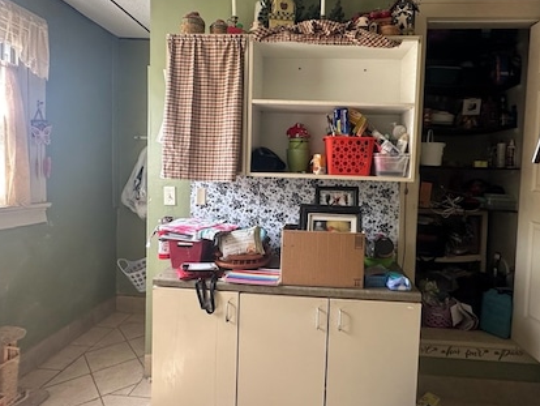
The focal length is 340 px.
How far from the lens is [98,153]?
290cm

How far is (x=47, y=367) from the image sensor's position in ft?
8.03

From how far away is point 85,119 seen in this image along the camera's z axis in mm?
2719

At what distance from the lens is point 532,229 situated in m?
1.85

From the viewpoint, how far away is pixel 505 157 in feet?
7.10

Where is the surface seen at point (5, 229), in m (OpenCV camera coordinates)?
(-1.52, 0.14, 2.15)

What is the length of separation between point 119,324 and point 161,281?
1634 mm

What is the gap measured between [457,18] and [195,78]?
59.6 inches

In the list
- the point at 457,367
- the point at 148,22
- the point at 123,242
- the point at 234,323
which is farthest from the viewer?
the point at 123,242

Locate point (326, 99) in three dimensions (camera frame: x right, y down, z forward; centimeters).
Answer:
(34, -61, 194)

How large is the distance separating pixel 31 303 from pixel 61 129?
1161mm

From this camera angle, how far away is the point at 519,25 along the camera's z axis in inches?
71.9

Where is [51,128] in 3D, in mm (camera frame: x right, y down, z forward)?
(-1446, -509, 2400)

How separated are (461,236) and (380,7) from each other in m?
1.71

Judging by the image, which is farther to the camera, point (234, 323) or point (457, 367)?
point (457, 367)

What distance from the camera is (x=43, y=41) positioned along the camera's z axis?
2.23 metres

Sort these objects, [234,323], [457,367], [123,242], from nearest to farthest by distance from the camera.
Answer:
[234,323]
[457,367]
[123,242]

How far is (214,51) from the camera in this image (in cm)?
180

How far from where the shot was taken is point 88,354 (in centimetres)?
259

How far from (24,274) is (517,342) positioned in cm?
304

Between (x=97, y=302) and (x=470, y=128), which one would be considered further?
(x=97, y=302)

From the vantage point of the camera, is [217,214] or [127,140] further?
[127,140]

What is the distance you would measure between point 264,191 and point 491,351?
1.67 metres
